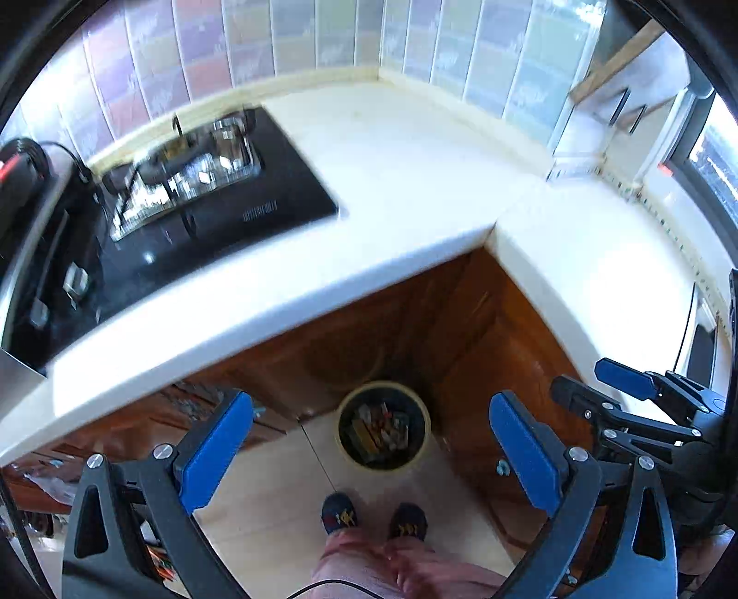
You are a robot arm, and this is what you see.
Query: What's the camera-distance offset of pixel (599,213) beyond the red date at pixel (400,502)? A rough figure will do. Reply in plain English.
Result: I can't spot any red date.
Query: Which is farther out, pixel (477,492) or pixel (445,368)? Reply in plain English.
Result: Of the pair pixel (477,492) and pixel (445,368), the one farther out is pixel (477,492).
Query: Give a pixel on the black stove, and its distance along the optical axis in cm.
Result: (208,198), 27 centimeters
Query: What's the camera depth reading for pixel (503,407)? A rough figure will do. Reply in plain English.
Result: Measured from the camera, pixel (503,407) is 10 centimeters away.
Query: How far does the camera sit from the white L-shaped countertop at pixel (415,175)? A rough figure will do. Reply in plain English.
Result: The white L-shaped countertop at pixel (415,175) sits 32 centimeters from the camera.
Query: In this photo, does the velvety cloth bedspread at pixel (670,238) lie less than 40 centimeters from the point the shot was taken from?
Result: This image doesn't seem to have a velvety cloth bedspread in it.
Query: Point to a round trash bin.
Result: (383,426)
